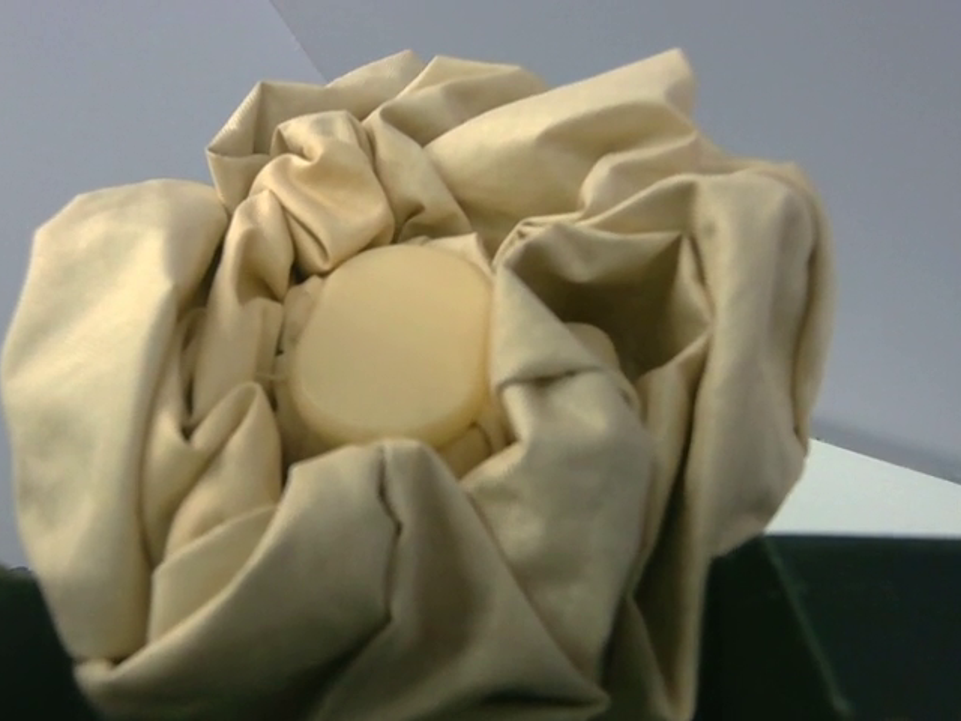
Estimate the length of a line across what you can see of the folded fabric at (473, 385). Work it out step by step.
Real size ≈ 10.0 cm
Edge pixels: (0, 385), (819, 385)
Size in the image = 819 - 0 = 819 px
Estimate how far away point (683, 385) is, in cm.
7.5
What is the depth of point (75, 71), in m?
0.632
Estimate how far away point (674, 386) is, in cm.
7.5
